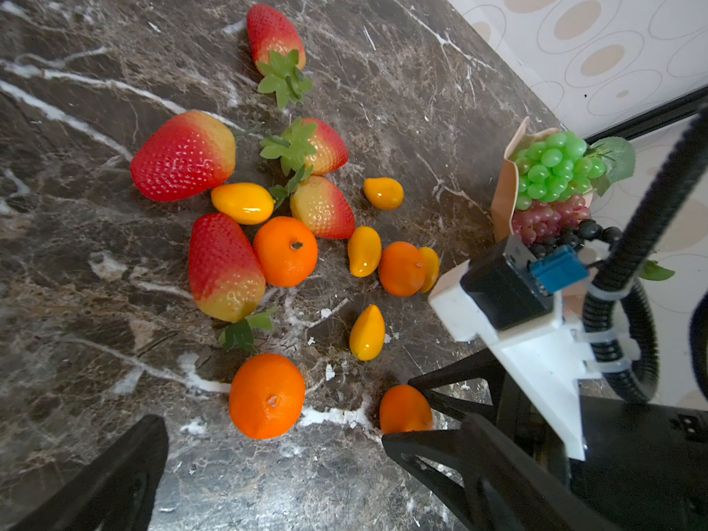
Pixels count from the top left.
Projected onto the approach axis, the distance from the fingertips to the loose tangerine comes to 2.0 inches.
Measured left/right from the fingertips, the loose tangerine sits 0.9 inches to the left.
